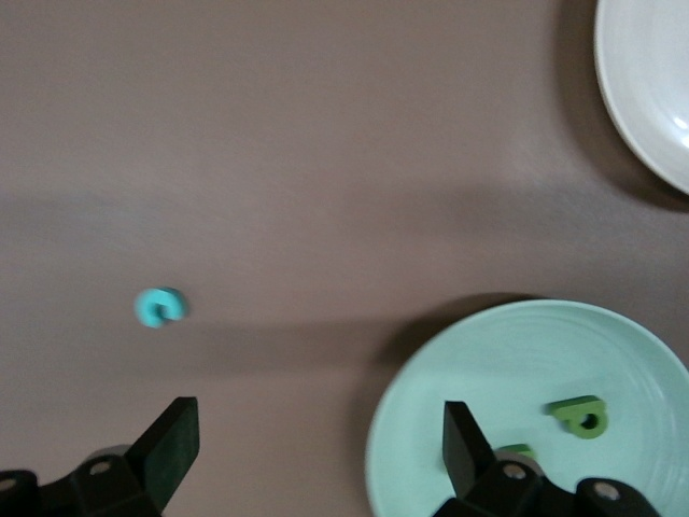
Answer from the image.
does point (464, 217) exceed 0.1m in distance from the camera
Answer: Yes
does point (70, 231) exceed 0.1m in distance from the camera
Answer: Yes
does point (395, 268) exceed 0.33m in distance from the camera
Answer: No
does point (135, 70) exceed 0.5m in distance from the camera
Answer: No
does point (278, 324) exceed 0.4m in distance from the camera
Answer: No
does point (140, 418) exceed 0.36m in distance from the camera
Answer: No
